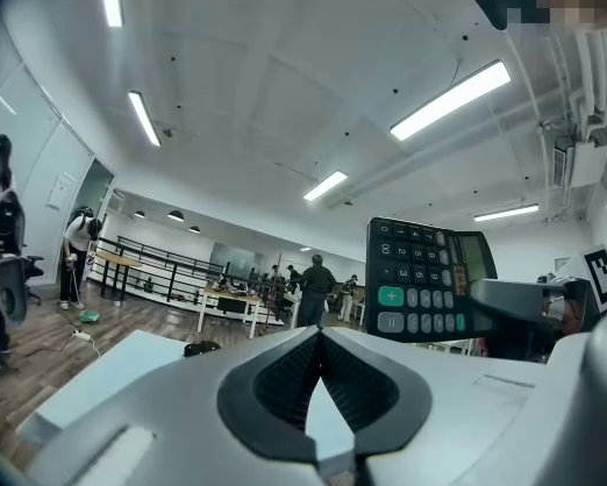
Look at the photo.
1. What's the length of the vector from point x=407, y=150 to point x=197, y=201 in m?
As the crow flies, point x=407, y=150 to point x=197, y=201 is 4.33m.
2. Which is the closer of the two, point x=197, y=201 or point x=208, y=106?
In the comparison between point x=197, y=201 and point x=208, y=106, the closer to the camera is point x=208, y=106.
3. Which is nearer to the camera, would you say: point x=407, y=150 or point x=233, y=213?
Of point x=407, y=150 and point x=233, y=213, nearest the camera position is point x=407, y=150.
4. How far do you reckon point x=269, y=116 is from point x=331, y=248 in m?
The real-world distance between point x=269, y=116 and point x=331, y=248 is approximately 3.57m.
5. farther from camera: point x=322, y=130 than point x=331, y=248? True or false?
false
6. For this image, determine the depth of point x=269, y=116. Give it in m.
The camera is separated from point x=269, y=116 by 2.57m.
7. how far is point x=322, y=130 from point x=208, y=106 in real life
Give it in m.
A string stretched from point x=208, y=106 to point x=322, y=130 would measure 2.05m.
